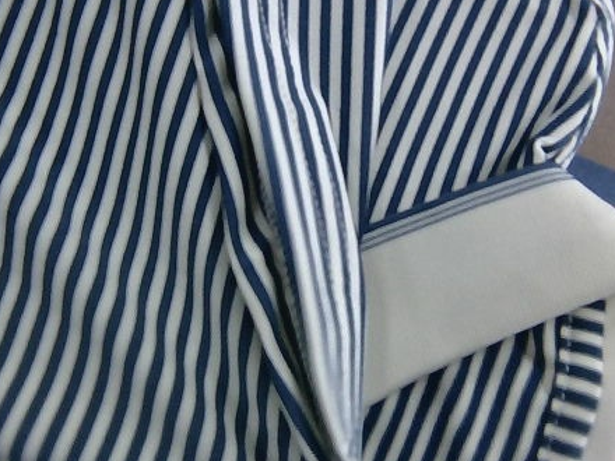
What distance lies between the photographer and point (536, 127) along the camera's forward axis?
18.3 centimetres

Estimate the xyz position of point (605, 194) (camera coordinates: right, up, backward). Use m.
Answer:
(0.087, 0.010, -0.189)

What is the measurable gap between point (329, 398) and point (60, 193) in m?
0.086

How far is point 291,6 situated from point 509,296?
0.097m

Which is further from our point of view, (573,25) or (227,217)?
(573,25)

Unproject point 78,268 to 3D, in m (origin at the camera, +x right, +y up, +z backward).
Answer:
(-0.058, -0.010, -0.165)

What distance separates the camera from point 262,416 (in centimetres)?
16.4

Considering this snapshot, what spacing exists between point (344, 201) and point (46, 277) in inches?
3.10

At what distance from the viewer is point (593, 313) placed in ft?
0.574

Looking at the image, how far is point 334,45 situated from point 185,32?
0.041m

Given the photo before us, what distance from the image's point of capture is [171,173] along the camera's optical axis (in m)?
0.168

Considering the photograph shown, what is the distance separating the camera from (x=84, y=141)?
6.69 inches

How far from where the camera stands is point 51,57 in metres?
0.172

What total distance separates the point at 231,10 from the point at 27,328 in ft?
0.318

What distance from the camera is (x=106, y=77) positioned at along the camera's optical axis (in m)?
0.172

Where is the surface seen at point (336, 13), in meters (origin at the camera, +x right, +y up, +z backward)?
(0.008, 0.060, -0.177)

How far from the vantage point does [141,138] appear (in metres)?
0.170

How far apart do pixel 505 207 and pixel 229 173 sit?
0.074m

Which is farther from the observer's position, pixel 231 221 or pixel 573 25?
pixel 573 25

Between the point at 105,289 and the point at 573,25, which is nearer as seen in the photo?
the point at 105,289

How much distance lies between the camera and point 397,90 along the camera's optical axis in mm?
182
